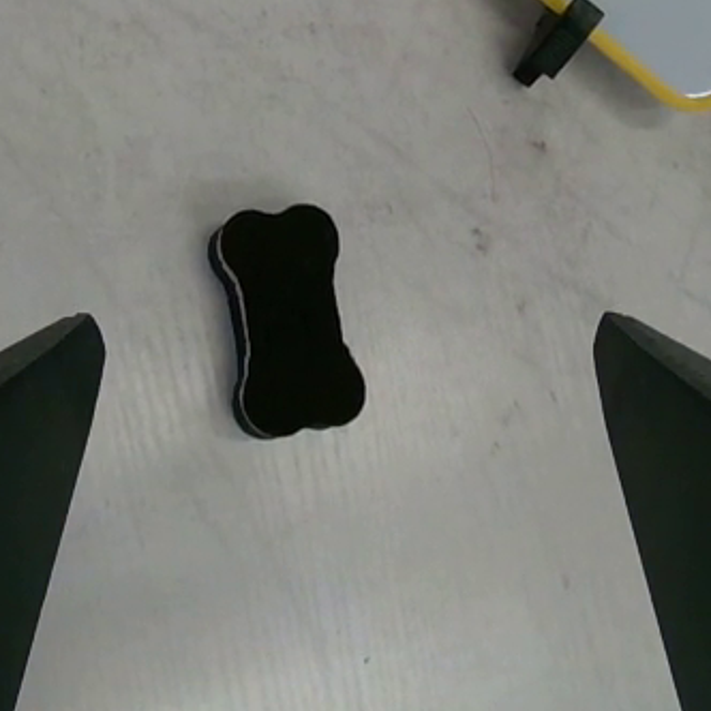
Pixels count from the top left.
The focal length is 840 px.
**Question:** What's the forward offset of the black bone-shaped eraser near <288, 320> from the fingertips along the tool axis? Report lengths in inches. Use a full sentence.
**Answer:** Along the gripper's pointing direction, the black bone-shaped eraser near <288, 320> lies ahead of the fingertips by 2.5 in.

**Question:** Left or right of the gripper: the black bone-shaped eraser near <288, 320>? Use a full sentence.
**Answer:** To grasp the black bone-shaped eraser near <288, 320>, the jaws have to slide left.

